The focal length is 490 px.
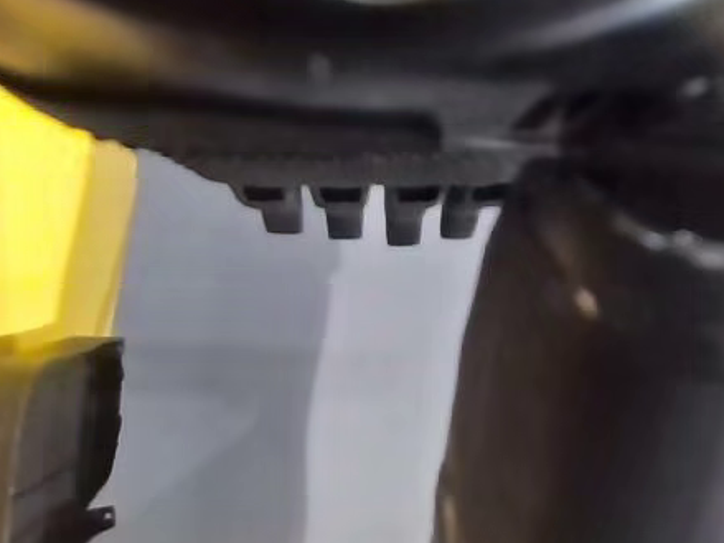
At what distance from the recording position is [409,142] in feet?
0.20

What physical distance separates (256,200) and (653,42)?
69mm

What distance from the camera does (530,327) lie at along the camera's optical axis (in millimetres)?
55

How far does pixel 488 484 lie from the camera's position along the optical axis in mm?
64

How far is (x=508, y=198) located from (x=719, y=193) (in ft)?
0.07

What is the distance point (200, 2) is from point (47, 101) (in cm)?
2.2

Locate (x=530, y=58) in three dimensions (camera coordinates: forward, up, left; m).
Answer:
(0.048, 0.020, -0.016)

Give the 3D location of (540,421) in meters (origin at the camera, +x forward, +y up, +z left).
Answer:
(0.055, -0.017, -0.020)

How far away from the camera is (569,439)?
5.1 cm

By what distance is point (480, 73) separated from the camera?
0.162 ft

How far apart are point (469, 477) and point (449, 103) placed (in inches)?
1.95

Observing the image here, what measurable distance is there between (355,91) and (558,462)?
1.79 inches

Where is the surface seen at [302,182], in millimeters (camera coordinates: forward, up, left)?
(79, 14, 9)

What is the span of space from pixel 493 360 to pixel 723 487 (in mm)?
26

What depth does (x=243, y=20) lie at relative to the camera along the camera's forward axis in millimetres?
48

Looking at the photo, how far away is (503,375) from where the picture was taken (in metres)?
0.06

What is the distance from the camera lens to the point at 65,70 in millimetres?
52

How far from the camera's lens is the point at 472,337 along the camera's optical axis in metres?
0.07
